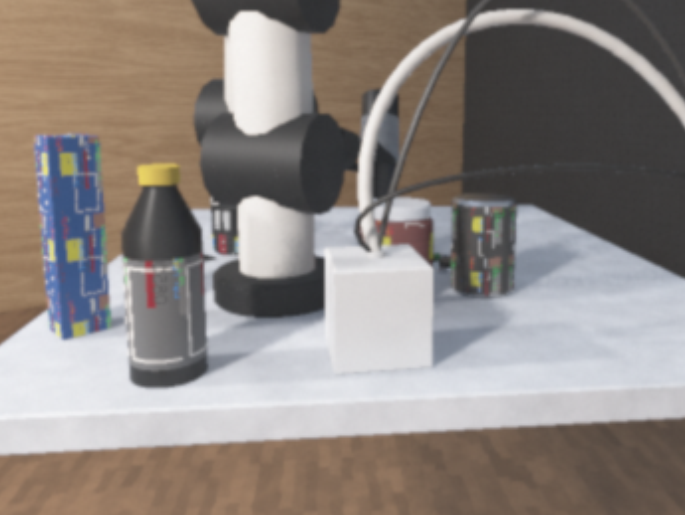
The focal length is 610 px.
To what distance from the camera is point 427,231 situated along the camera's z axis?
2.187ft

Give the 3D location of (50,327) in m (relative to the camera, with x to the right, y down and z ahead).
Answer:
(-0.275, 0.063, 0.616)

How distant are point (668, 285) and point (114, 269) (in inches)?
27.62

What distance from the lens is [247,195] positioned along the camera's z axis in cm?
64.3

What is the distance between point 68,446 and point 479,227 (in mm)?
429

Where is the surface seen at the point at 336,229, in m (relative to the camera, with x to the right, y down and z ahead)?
(-0.009, -0.050, 1.072)

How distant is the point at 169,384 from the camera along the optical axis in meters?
0.492

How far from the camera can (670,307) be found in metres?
0.648

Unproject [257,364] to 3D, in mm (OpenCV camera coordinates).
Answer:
(-70, 88, 530)

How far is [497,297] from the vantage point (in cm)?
68.6

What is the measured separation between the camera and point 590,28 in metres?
0.530

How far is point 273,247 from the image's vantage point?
0.648 meters

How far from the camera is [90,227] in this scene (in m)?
0.587

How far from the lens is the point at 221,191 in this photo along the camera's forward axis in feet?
2.140
